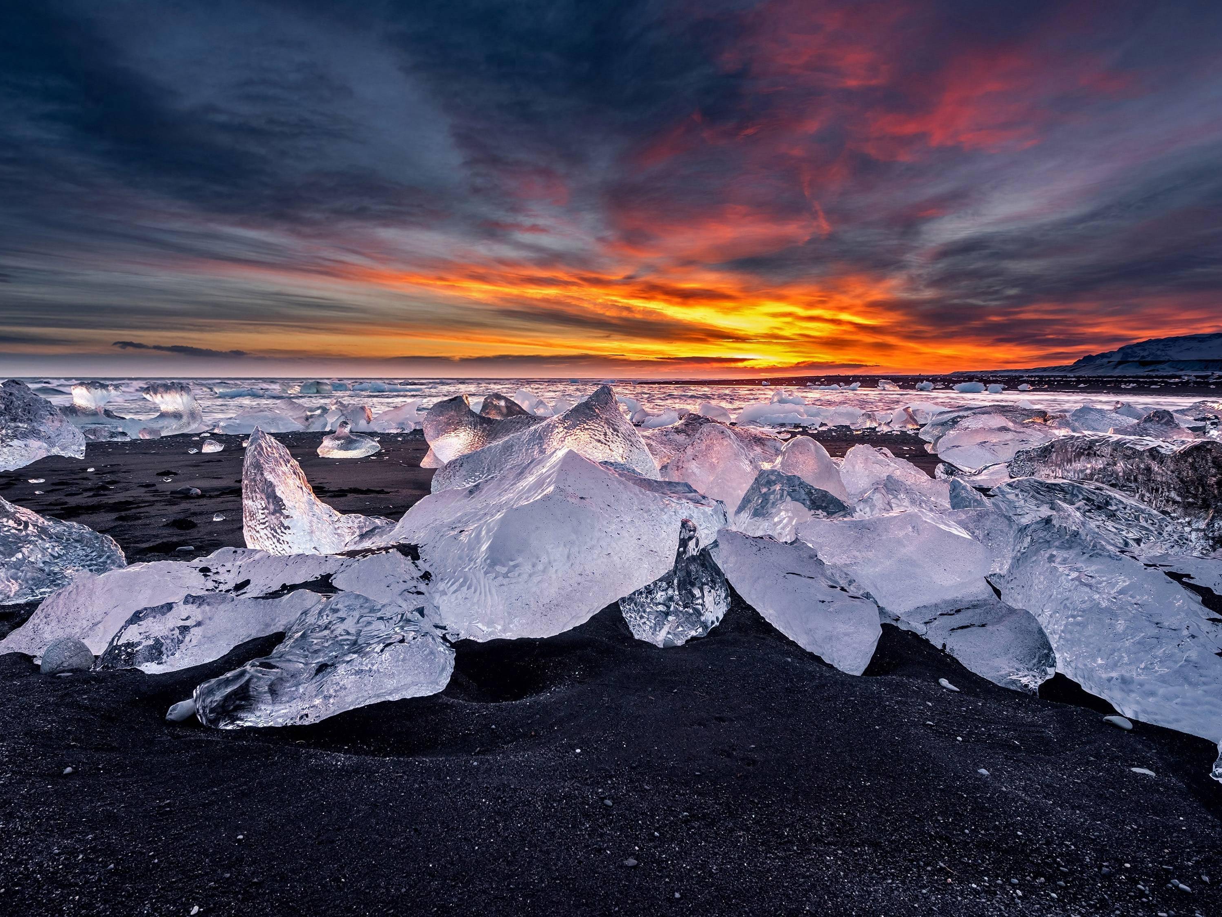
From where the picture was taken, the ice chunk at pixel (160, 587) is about 1.3 meters away.
